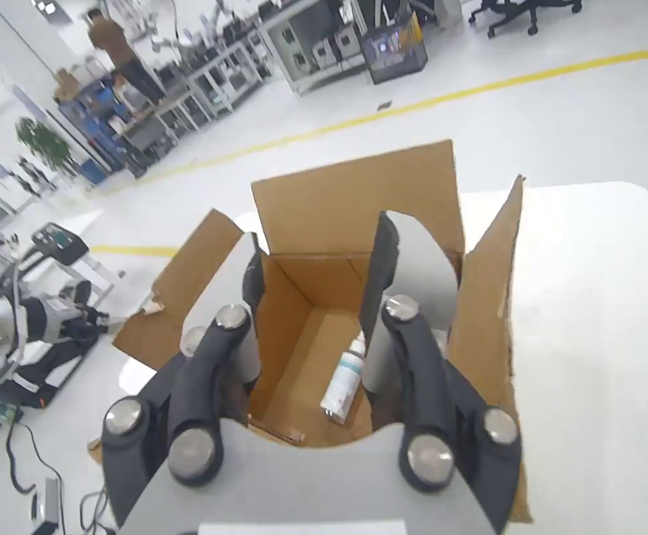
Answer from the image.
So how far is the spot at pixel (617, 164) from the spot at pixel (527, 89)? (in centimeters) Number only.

90.4

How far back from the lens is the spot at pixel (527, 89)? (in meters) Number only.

1.833

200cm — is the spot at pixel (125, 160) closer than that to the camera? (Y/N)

N

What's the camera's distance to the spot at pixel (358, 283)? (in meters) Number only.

0.495

